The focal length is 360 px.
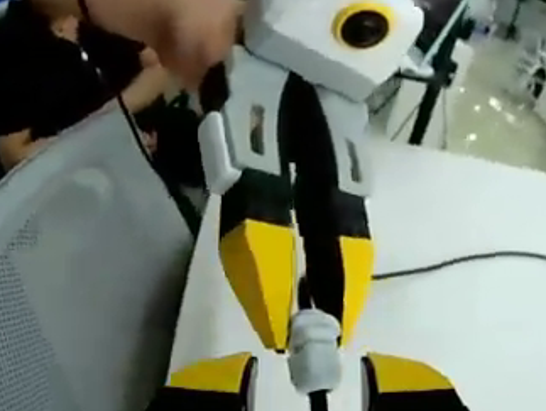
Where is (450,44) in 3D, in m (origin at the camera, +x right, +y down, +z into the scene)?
(0.361, -0.327, 0.615)

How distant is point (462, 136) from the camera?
2456 millimetres

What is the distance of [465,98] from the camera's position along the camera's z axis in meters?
3.14

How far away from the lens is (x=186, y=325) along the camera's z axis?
317mm

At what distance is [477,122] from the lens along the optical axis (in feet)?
8.93

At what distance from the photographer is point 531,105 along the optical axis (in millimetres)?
3349

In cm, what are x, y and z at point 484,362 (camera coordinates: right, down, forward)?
(21.9, 17.1, 30.5)

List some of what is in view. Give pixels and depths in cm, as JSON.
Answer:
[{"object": "gland", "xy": [311, 347], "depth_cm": 11.6}]

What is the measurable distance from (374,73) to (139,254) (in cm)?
28.1

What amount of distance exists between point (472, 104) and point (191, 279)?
358.6cm

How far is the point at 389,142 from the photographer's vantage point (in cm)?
63.1

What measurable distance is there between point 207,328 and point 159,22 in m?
0.26

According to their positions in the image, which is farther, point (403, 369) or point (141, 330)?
point (141, 330)

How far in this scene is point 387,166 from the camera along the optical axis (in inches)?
22.36

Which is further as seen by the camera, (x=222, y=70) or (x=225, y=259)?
(x=222, y=70)

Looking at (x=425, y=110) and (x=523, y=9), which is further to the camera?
(x=523, y=9)

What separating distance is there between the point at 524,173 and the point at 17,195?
84.5 centimetres

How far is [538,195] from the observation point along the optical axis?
1.890 ft
